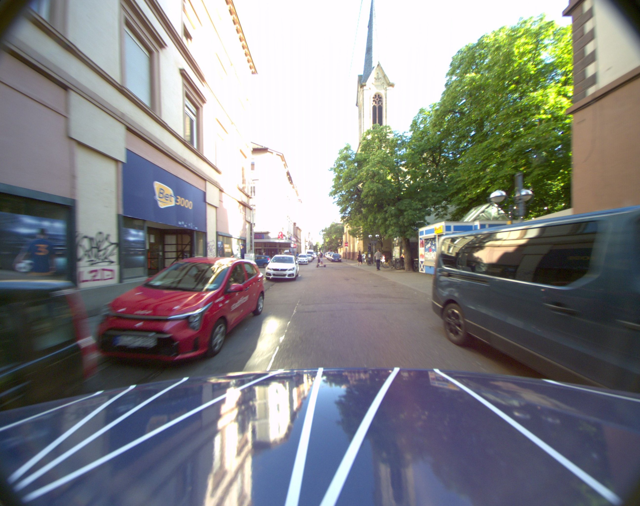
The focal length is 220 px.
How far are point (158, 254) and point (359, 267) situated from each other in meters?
17.9

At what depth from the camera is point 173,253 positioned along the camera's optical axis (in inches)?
375

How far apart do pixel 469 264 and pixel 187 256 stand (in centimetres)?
1004

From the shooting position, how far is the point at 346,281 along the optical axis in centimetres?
1324

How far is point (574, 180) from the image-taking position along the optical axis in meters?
5.66

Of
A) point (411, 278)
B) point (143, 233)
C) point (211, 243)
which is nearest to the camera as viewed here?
point (143, 233)

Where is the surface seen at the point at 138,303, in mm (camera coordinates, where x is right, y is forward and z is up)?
(-2774, 3411, -724)

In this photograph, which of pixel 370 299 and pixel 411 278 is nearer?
pixel 370 299

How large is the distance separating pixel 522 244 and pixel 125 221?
27.7 feet

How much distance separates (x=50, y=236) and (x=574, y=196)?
11.8m

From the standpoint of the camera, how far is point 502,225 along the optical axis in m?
11.7

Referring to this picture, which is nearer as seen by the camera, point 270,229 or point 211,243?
point 211,243

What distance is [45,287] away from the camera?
445 centimetres

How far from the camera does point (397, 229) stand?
51.0 ft

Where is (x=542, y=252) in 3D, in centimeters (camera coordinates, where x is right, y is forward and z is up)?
(403, 410, 5)

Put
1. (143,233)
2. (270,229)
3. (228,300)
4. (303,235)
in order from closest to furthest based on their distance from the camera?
(228,300) < (143,233) < (270,229) < (303,235)

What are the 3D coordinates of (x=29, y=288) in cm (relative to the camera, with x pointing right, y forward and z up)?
(-546, 420, -61)

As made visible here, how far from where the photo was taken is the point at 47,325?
152cm

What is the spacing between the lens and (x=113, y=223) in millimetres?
5735

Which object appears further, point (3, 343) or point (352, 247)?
point (352, 247)

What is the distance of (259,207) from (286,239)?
6689 millimetres

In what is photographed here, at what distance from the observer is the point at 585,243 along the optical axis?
6.54 feet

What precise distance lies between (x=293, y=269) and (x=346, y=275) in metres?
4.80
